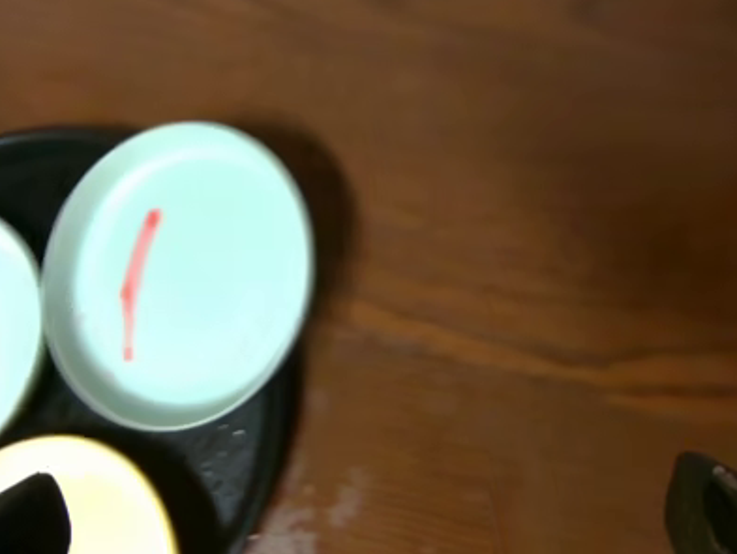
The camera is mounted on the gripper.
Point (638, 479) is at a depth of 337 millimetres.
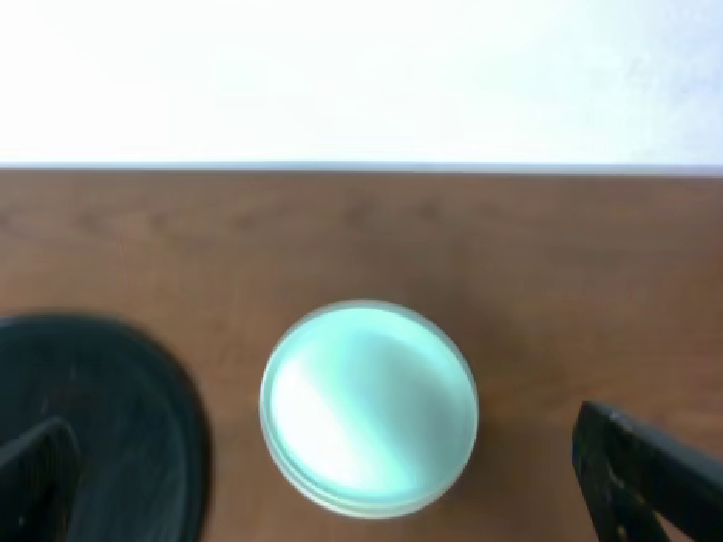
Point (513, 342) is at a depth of 518 millimetres.
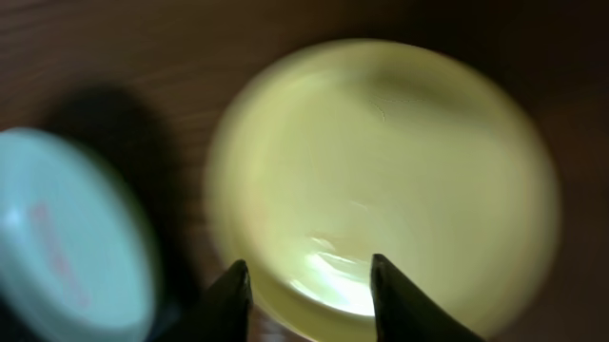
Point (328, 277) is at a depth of 210 millimetres.
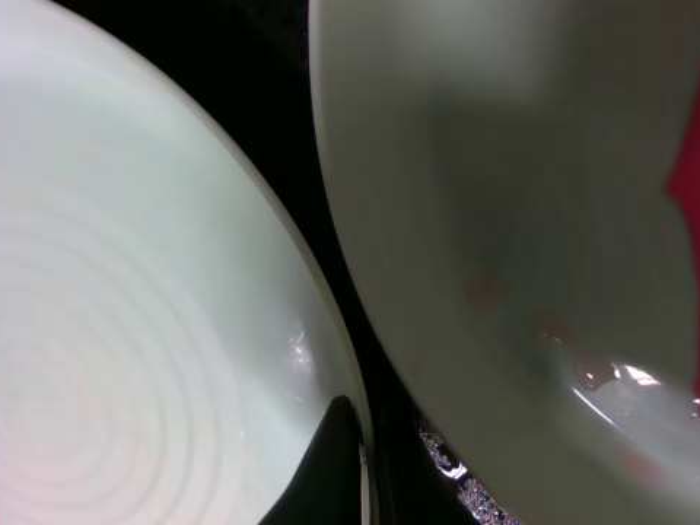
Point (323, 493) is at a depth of 62 millimetres.
